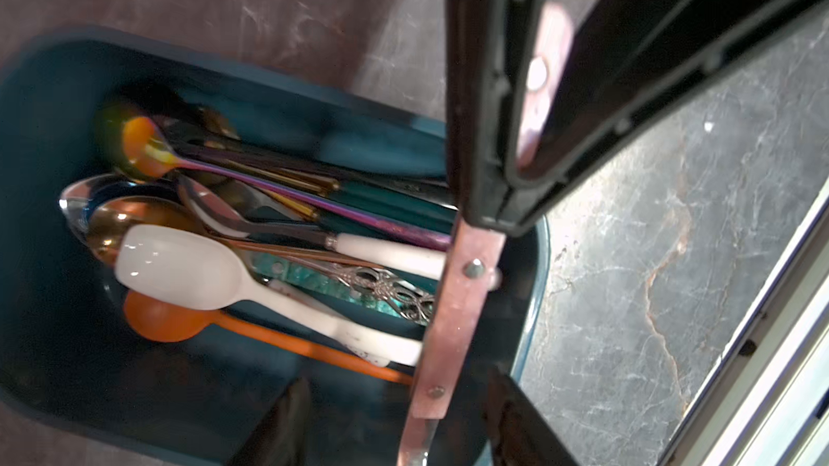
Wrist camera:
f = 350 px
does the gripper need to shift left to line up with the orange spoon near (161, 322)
Yes
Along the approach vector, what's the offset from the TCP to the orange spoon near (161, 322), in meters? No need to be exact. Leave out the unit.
0.09
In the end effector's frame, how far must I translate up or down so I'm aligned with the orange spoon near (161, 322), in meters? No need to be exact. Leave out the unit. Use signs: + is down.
0.06
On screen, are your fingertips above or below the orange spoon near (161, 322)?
Below
